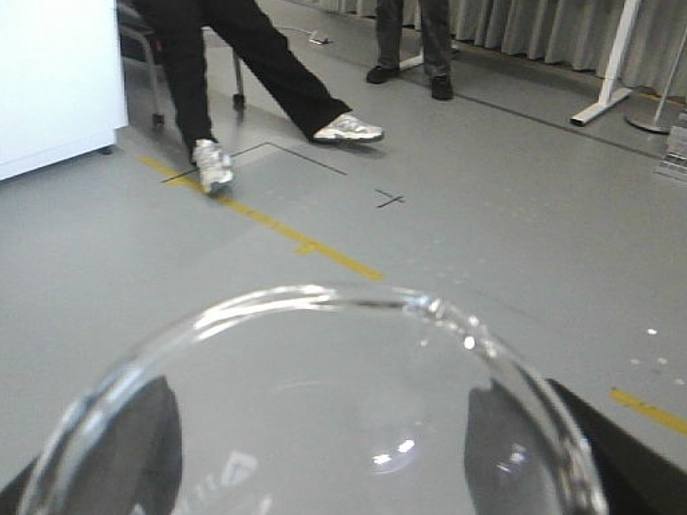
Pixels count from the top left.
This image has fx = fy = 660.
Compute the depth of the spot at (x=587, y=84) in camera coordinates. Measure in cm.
362.7 cm.
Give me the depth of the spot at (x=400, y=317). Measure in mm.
108 mm.
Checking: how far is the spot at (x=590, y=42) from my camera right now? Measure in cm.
364.2 cm.
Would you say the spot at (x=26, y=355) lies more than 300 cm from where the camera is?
No.
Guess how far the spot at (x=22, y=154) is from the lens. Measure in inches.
86.6 in.
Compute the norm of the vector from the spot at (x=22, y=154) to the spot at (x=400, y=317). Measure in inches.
93.8 in.
